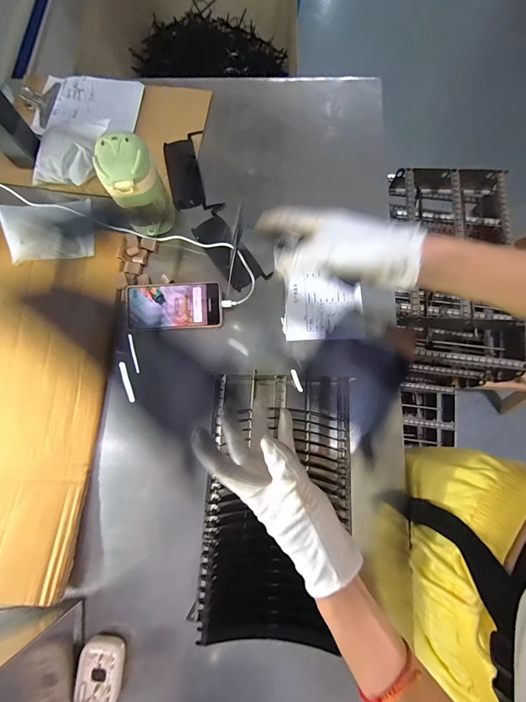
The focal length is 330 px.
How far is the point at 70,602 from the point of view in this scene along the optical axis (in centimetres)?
46.2

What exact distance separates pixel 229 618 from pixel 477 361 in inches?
22.17

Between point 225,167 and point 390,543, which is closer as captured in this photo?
point 390,543

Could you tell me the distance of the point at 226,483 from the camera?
26.5 cm

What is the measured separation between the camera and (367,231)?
286mm

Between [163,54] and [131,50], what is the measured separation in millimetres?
151

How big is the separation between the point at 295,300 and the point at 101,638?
546 millimetres

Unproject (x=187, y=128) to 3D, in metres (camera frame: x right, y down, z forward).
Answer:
(-0.150, -0.443, 0.651)

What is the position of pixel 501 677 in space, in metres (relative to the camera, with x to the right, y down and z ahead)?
(0.204, 0.279, 0.280)

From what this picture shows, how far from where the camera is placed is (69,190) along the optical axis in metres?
0.629

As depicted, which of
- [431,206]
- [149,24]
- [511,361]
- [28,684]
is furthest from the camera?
[149,24]

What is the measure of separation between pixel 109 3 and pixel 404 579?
6.558ft

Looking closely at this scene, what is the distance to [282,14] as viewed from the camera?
1.337m

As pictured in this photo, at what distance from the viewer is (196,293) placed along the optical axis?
0.542 m

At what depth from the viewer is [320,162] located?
65.4 cm

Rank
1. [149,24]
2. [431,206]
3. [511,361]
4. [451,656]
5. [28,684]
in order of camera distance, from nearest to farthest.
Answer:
[451,656], [28,684], [511,361], [431,206], [149,24]

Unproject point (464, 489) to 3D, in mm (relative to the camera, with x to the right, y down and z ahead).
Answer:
(234, 160, 379)

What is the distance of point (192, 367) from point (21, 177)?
551 millimetres

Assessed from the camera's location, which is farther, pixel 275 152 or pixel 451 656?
pixel 275 152

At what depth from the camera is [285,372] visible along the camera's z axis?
0.733 m

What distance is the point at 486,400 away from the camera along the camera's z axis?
1.281 meters

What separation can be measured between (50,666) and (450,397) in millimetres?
895
